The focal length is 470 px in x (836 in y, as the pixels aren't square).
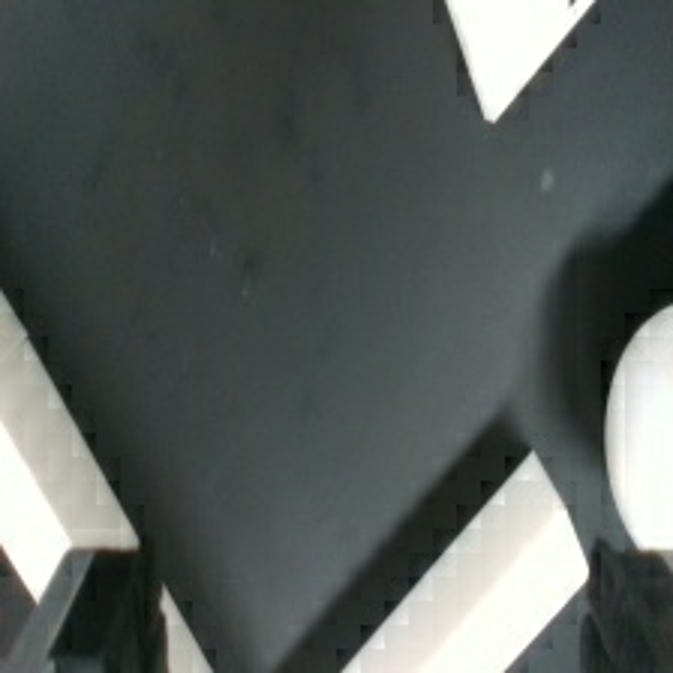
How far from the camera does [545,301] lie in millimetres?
199

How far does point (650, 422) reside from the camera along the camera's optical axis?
0.545ft

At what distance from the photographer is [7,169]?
7.12 inches

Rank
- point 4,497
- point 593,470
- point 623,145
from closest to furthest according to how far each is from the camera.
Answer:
point 4,497, point 623,145, point 593,470

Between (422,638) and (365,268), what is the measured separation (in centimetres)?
8.9

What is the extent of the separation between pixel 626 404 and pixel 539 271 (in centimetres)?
4.3

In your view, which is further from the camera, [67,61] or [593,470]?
[593,470]

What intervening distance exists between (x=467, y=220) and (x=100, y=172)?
0.144 metres

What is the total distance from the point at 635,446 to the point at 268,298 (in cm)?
14.0

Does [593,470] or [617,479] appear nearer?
[617,479]

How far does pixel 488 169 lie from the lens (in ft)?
0.621

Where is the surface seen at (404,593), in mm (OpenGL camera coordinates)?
(29, -68, -219)

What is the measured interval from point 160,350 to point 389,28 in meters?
0.116

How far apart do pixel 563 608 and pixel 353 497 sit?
0.345ft

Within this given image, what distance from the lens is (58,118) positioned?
179mm

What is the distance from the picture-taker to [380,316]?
197 millimetres

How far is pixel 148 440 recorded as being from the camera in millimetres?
201

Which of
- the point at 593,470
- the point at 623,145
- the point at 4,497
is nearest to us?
the point at 4,497

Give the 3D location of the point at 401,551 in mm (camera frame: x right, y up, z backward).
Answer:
(27, -56, -216)

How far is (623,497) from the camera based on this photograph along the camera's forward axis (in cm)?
17.6

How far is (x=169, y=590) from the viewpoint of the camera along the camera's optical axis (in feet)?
0.699

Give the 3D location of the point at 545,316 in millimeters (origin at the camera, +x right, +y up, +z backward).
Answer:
(86, 3, -200)
